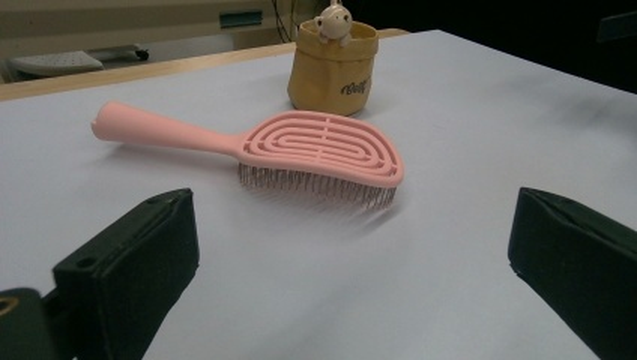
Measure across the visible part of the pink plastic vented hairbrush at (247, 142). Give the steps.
True span ≈ 21.8 cm
Edges: (98, 117), (403, 169)
Span in the image = √((403 - 98)² + (169 - 117)²) = 309 px
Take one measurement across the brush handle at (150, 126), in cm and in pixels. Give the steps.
True span ≈ 10.1 cm
Edges: (97, 119), (240, 139)
Span in the image = √((240 - 97)² + (139 - 119)²) = 144 px
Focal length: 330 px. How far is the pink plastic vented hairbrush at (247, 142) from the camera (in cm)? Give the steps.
Depth = focal length · true span / span in the image = 330 · 21.8 / 309 = 23.3 cm
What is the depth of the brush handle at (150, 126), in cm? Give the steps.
Depth = focal length · true span / span in the image = 330 · 10.1 / 144 = 23.1 cm
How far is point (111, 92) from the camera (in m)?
0.326
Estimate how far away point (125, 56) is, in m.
1.885
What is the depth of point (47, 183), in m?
0.218
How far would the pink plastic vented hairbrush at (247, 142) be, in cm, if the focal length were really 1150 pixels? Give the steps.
Depth = focal length · true span / span in the image = 1150 · 21.8 / 309 = 81.1 cm
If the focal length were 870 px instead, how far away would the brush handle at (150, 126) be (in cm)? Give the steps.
Depth = focal length · true span / span in the image = 870 · 10.1 / 144 = 61.0 cm
